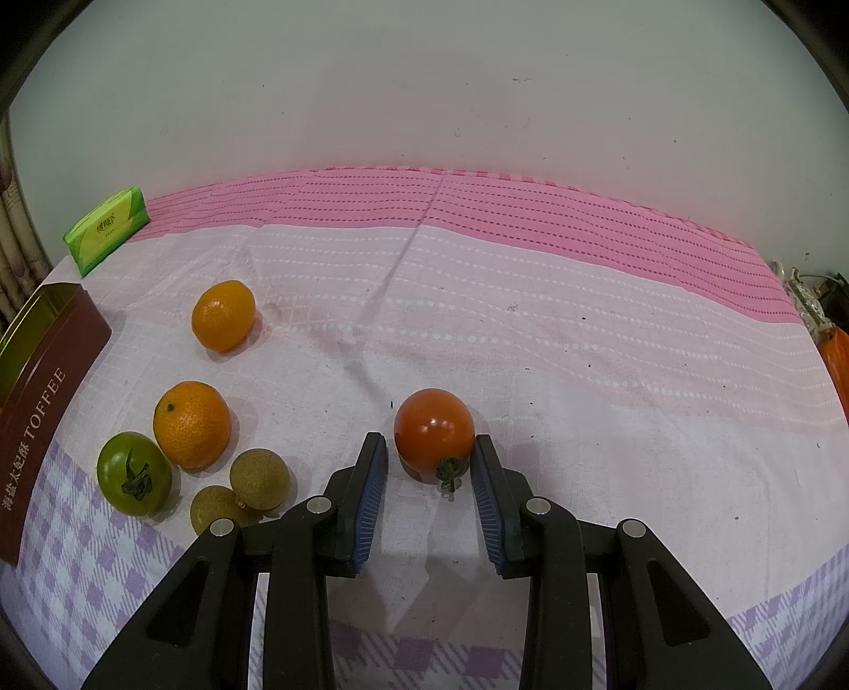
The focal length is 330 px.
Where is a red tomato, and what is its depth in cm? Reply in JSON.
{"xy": [434, 427], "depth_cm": 10.6}
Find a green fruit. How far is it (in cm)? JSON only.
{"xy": [258, 473], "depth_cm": 10.0}
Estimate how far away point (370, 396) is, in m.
0.141
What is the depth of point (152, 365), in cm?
15.3
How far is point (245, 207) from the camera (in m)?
0.286
